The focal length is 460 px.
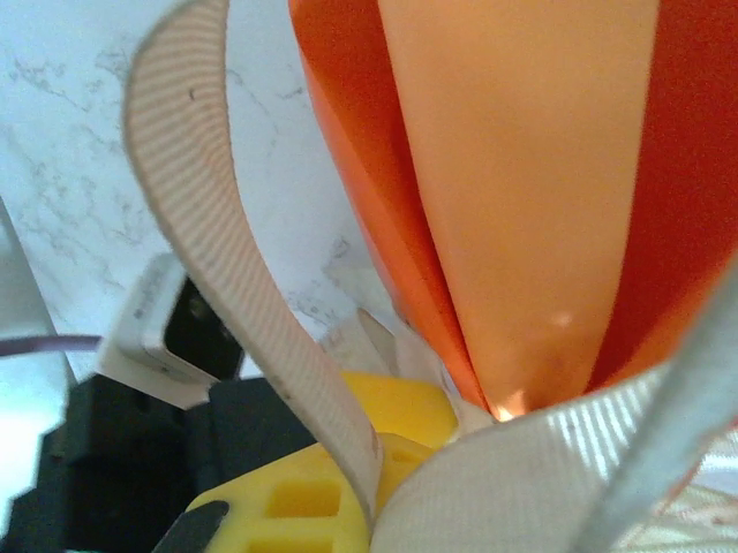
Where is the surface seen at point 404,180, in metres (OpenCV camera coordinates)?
(0.009, -0.025, 0.116)

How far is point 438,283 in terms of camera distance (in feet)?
0.400

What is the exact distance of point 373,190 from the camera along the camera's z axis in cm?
11.7

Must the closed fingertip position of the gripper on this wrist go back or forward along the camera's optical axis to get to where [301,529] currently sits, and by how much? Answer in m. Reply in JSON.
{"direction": "back", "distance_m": 0.034}

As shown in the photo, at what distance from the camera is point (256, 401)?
12.2 centimetres

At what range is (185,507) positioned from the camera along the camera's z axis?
120mm

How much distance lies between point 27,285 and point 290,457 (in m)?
0.638

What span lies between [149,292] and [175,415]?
0.048 m

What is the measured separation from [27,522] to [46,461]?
0.047ft

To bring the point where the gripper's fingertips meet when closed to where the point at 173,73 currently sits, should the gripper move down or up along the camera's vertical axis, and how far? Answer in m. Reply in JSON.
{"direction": "up", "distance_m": 0.061}

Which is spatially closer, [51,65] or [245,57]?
[245,57]

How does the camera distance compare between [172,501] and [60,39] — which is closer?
[172,501]

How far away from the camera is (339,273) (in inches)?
8.66

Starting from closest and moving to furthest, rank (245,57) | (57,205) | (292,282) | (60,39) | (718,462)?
(718,462), (245,57), (292,282), (60,39), (57,205)

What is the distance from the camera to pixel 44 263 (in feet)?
1.558

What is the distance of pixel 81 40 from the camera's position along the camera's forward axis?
0.906 feet

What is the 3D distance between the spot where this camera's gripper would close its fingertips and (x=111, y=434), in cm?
6.9

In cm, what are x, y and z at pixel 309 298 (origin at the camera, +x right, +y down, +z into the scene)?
(-3.1, 1.0, 24.1)

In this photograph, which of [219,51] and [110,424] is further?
[110,424]

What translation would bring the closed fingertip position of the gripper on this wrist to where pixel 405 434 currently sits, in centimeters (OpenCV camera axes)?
(0.9, 0.3, 2.0)

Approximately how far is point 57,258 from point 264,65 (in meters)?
0.368

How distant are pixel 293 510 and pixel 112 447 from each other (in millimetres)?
65

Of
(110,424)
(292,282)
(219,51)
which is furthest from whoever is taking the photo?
(292,282)

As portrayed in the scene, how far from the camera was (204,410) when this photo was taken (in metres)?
0.129

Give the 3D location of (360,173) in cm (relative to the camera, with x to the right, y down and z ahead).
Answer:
(-0.2, -2.8, 11.7)

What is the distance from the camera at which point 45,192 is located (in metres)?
0.400
